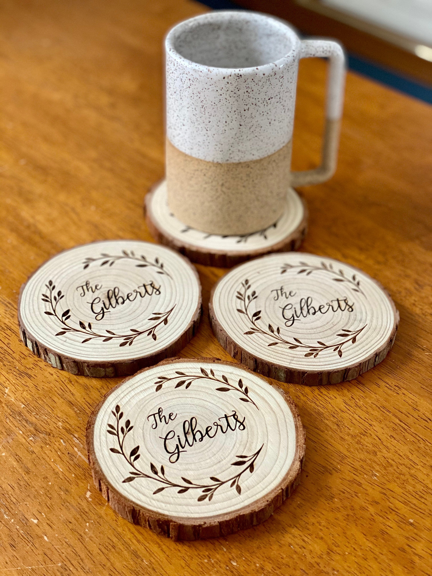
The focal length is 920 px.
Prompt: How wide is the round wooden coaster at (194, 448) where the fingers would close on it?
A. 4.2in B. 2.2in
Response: A

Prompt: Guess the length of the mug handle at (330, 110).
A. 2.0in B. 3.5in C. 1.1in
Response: B

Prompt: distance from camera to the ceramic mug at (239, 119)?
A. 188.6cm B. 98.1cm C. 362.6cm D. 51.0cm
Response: D

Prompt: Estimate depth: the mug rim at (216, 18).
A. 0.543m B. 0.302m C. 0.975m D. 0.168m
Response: A

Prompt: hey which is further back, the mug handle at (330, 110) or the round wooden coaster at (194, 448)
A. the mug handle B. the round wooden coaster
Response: A

